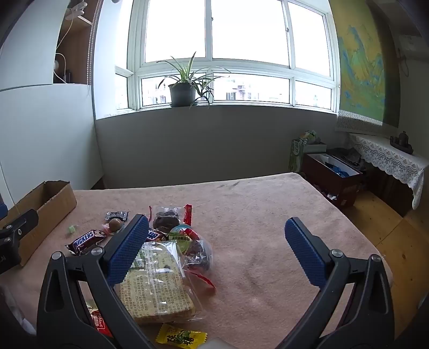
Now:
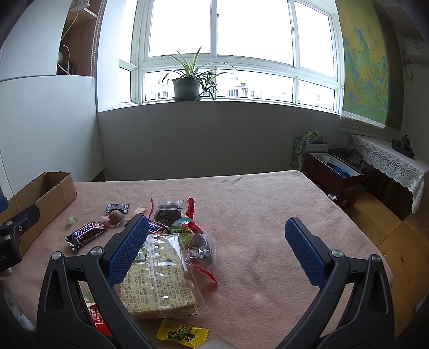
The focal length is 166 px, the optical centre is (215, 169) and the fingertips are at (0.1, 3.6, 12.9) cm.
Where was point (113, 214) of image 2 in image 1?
[113, 222]
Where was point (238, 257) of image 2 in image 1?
[235, 262]
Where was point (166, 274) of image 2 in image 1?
[164, 280]
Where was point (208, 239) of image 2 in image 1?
[205, 245]
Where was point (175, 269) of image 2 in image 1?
[173, 276]
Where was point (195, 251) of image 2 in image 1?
[192, 257]
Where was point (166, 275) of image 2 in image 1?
[164, 281]
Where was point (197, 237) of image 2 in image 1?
[194, 243]
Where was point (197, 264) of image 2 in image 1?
[195, 270]
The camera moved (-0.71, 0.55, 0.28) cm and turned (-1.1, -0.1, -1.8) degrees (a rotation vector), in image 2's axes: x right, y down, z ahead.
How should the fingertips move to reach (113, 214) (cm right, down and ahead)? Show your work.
Same point in image 1: (113, 222)
Lens distortion: too large to triangulate
Estimated depth ≈ 25.4 cm
Right of the camera ≈ -18.7 cm
Down from the camera ≈ 8.4 cm
Offset = (right, down, depth) - fingertips = (-18.7, 8.4, 25.4) - (0.1, 3.6, 12.9) = (-18.8, 4.8, 12.5) cm
Between the fingers? no
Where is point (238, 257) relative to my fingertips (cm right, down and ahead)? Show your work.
Same point in image 1: (235, 262)
Lens distortion: too large to triangulate
Estimated depth ≈ 20.4 cm
Right of the camera ≈ 3.2 cm
Down from the camera ≈ 12.1 cm
Offset = (right, down, depth) - fingertips = (3.2, 12.1, 20.4) - (0.1, 3.6, 12.9) = (3.1, 8.5, 7.5) cm
Between the fingers? no
